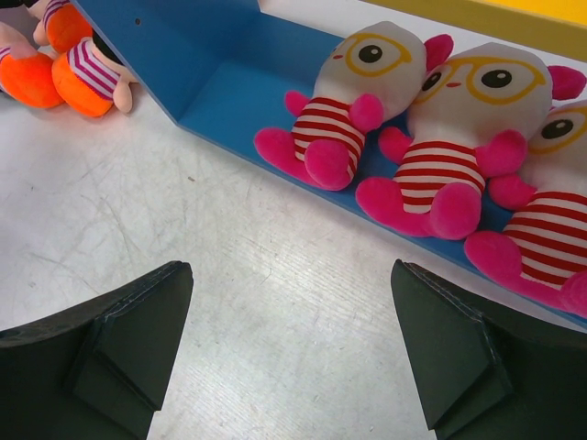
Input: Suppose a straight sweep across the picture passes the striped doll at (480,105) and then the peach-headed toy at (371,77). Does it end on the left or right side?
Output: Left
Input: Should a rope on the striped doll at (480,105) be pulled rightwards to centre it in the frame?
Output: No
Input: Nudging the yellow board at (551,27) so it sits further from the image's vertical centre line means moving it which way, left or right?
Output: Right
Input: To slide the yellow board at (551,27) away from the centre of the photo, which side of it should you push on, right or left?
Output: Left
